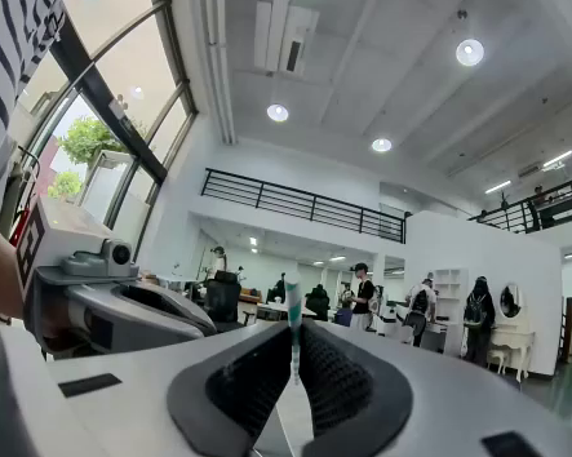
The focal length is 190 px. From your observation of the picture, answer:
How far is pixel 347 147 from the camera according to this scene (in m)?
5.566

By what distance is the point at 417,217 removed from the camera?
4707 mm

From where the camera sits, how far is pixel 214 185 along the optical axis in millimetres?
4905

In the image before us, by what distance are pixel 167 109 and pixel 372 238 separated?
18.251ft

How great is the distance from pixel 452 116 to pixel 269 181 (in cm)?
542.6

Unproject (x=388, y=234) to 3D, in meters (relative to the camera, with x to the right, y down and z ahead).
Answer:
(3.071, 0.186, 5.419)

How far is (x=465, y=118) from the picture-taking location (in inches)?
141.90

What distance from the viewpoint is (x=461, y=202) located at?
5.824 m

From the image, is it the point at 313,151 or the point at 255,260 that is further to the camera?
the point at 255,260

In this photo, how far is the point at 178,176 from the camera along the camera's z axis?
3.644 meters

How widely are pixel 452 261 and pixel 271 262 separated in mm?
6212

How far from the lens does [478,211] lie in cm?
587.4

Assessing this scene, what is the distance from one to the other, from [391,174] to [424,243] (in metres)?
2.478

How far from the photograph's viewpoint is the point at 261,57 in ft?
9.730

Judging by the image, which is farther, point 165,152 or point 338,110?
point 338,110

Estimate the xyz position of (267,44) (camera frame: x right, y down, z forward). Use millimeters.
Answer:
(-372, -3298, 2697)

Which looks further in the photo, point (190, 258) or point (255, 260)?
point (255, 260)
